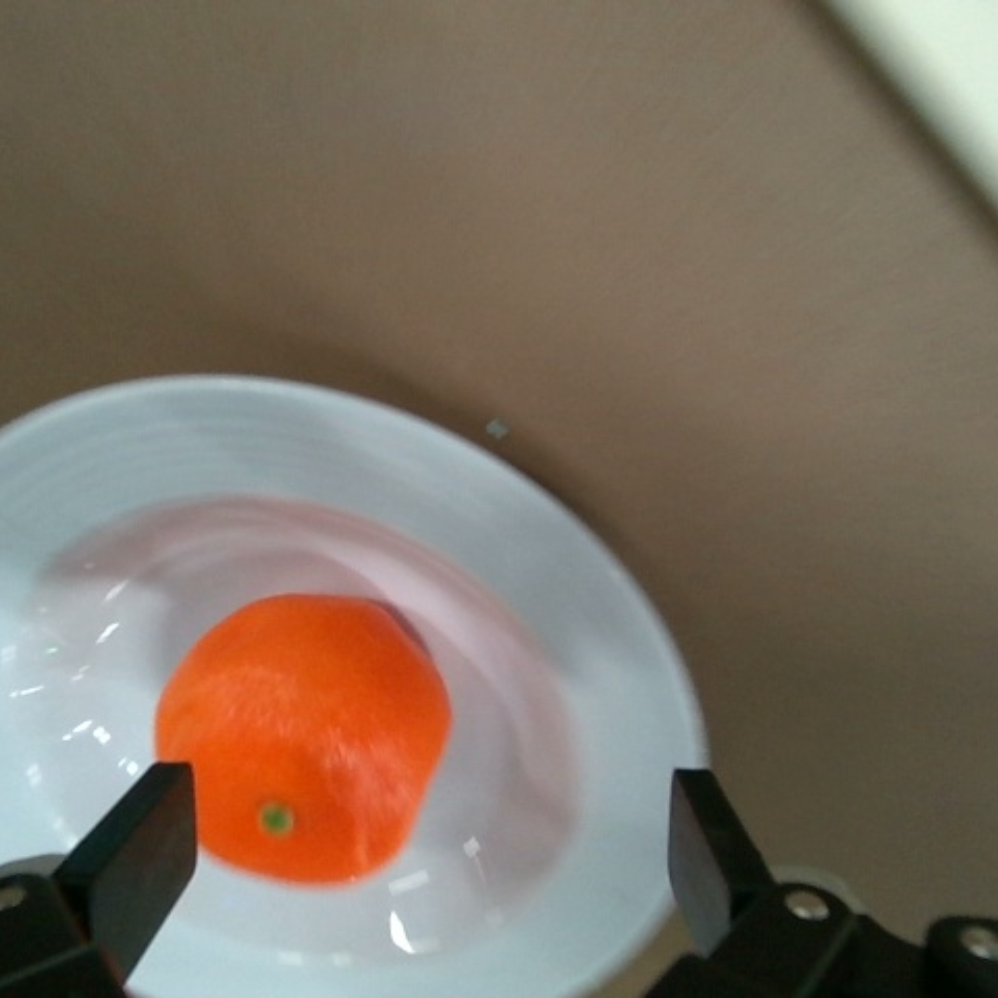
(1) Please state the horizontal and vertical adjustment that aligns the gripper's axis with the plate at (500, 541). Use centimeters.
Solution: right: 1.4, up: 5.3
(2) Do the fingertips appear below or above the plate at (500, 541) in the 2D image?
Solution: below
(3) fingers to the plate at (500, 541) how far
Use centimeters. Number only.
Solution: 5.9
